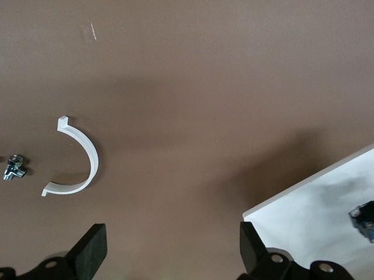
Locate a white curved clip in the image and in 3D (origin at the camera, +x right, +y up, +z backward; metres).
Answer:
(93, 160), at (-0.198, -0.037, -0.469)

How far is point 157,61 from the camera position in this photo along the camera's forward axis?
1.361ft

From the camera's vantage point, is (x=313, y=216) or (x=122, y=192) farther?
(x=122, y=192)

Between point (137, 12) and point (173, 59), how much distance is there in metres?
0.098

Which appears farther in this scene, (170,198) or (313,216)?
(170,198)

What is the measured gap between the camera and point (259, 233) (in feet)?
1.250

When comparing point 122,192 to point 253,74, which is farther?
point 122,192

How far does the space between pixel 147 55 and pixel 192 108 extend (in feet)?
0.419

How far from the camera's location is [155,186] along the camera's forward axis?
1.687 feet

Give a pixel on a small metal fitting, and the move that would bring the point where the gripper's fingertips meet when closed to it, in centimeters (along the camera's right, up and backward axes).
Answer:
(13, 167), offset (-36.1, 0.9, -31.2)

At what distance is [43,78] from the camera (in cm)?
42.4

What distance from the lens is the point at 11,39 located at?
1.308 ft

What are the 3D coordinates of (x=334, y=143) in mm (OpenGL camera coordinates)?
(310, -3, -479)

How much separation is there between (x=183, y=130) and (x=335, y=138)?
0.322m

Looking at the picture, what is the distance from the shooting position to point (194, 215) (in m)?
0.545

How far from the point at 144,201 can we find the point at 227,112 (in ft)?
0.915

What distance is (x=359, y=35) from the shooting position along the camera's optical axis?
1.317 ft

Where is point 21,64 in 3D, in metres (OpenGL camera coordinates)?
(-0.309, 0.143, -0.414)

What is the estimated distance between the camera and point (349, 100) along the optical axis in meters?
0.445
